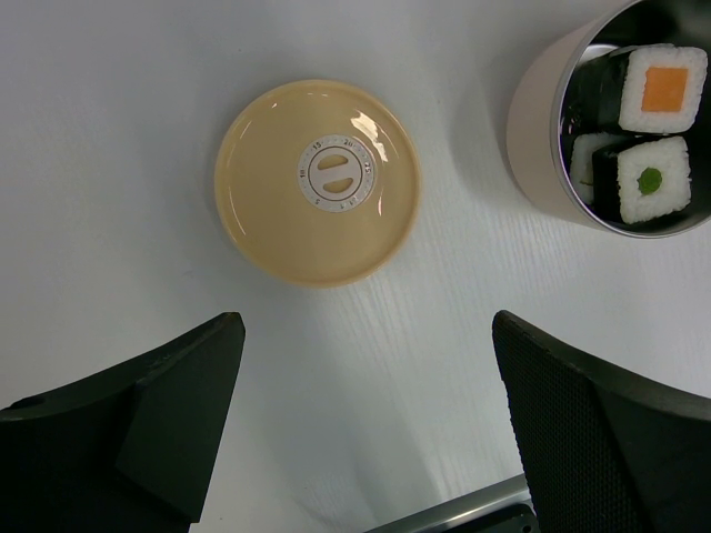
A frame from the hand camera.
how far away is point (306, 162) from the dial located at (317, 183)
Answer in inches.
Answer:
0.5 in
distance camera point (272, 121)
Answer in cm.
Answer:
23.3 cm
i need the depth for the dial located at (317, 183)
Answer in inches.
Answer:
9.7 in
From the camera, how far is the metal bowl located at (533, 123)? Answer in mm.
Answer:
224 mm
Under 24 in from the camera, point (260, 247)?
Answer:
yes
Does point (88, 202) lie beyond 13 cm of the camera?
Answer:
yes
